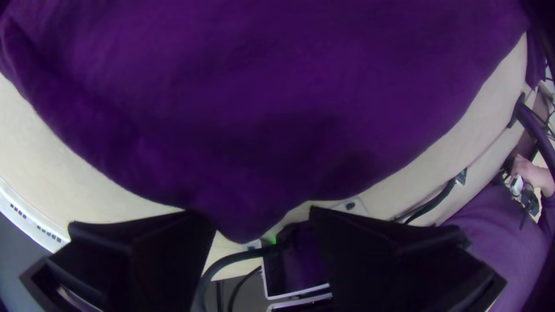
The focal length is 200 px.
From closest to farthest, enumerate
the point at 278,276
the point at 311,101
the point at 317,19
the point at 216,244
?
the point at 317,19 < the point at 311,101 < the point at 278,276 < the point at 216,244

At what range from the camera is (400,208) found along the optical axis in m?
0.175

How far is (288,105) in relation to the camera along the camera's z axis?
71mm

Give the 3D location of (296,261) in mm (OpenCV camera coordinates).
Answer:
(25, 75, 132)

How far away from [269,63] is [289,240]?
128 millimetres

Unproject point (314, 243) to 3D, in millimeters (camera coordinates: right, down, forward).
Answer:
(38, 62, 135)

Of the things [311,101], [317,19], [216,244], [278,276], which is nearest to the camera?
[317,19]

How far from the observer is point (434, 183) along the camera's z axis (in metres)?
0.151

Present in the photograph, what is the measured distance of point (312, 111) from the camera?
7.4 centimetres

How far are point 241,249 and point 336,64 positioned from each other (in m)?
0.184

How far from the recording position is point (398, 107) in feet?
0.248

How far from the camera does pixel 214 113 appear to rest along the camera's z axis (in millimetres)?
70

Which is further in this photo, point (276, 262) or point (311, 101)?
point (276, 262)

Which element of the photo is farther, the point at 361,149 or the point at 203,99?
the point at 361,149

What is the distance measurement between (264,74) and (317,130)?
0.108 ft

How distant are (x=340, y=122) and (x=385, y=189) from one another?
0.098 metres

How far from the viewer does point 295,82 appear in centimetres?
6.6

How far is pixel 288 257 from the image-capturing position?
13.8 centimetres

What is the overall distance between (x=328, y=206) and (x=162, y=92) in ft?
0.419

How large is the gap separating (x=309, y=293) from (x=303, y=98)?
5.19 inches

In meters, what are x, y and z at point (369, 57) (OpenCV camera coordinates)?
(0.040, -0.038, 0.060)

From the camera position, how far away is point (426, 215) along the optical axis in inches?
8.86

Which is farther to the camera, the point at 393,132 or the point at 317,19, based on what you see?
the point at 393,132
